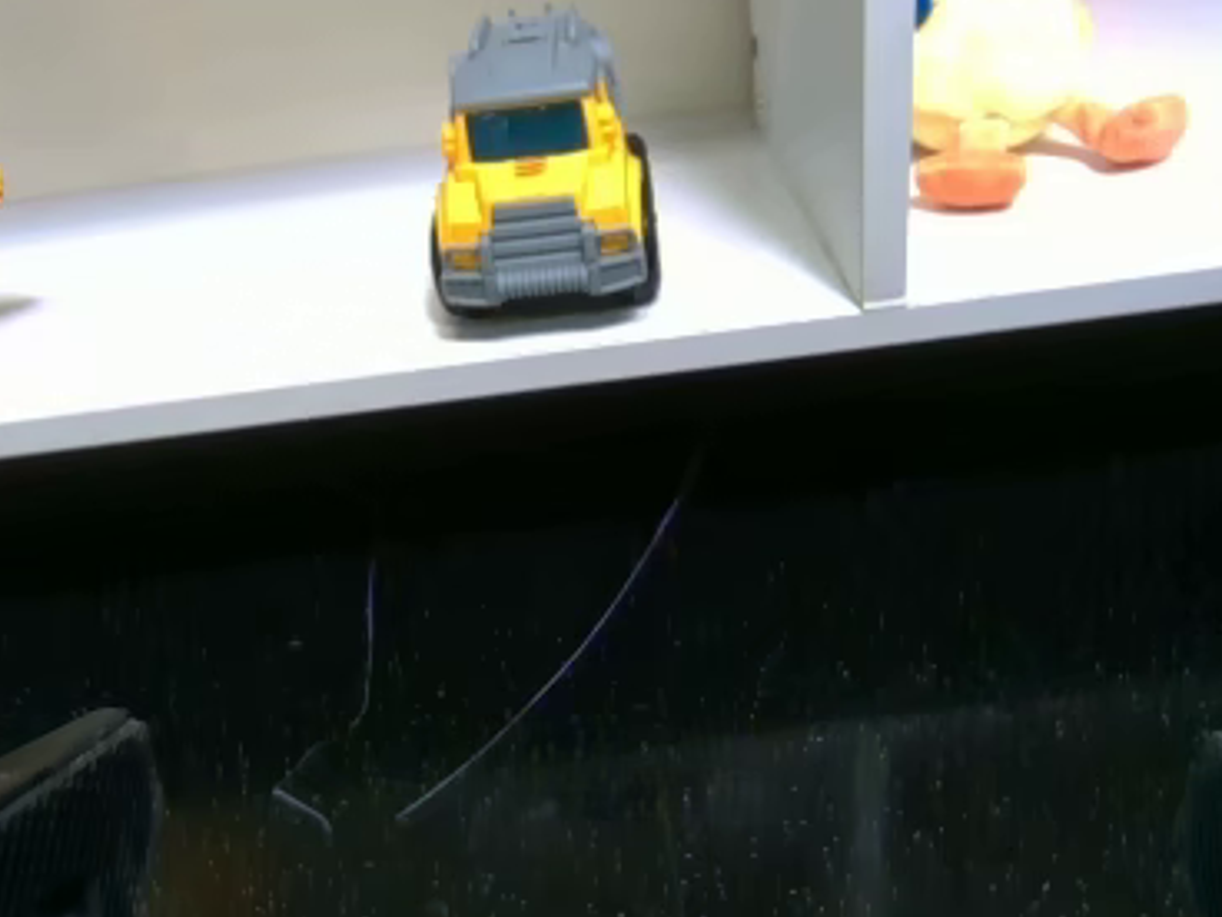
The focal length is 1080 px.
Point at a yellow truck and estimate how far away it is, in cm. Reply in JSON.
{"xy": [542, 234], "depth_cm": 28.4}
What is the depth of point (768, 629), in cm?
33.6
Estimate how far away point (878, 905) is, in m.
0.252
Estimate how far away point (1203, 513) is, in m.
0.360
